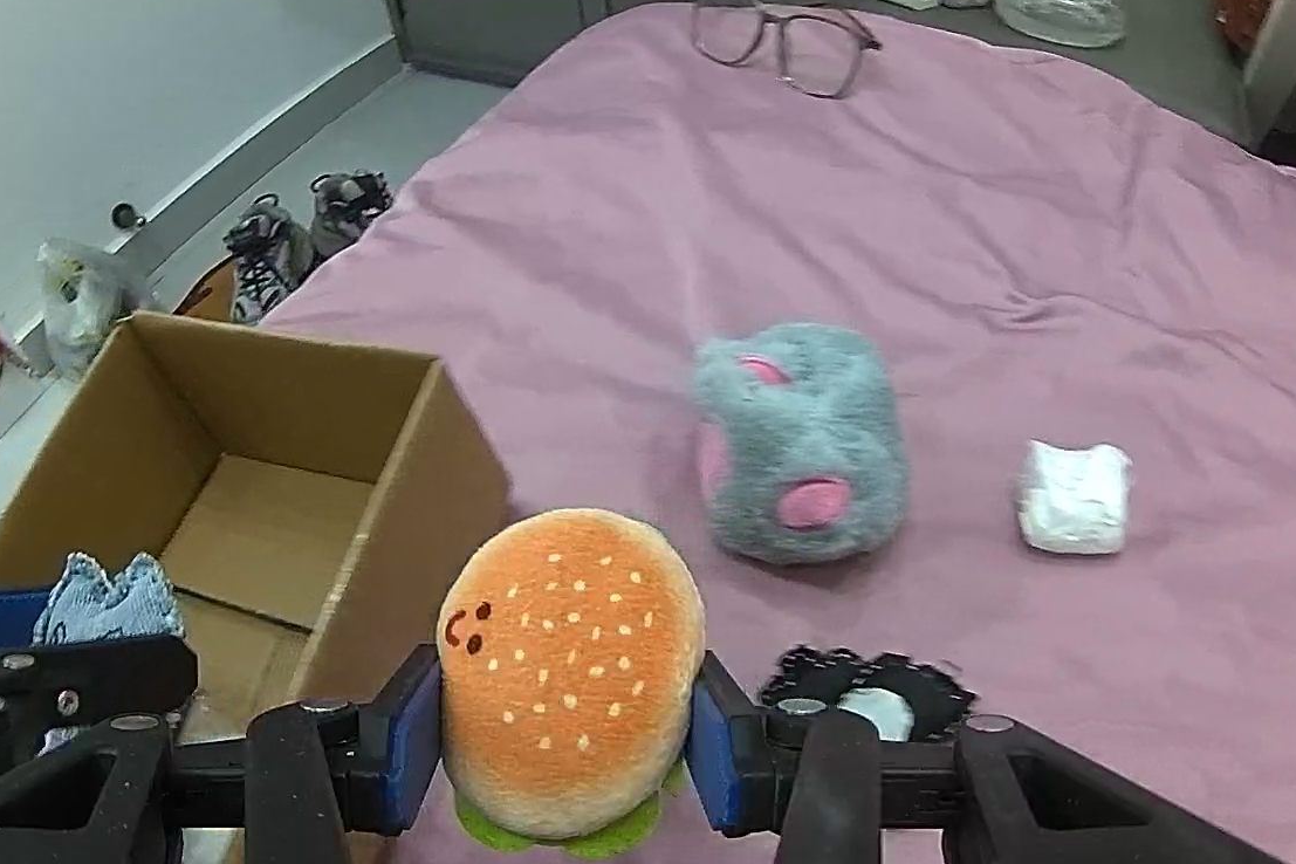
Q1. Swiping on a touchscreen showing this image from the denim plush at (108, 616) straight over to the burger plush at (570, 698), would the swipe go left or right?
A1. right

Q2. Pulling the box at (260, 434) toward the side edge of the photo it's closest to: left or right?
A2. left

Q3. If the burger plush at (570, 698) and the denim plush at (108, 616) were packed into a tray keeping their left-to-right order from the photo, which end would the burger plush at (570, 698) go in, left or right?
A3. right

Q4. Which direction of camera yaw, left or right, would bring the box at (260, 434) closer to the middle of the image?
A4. left

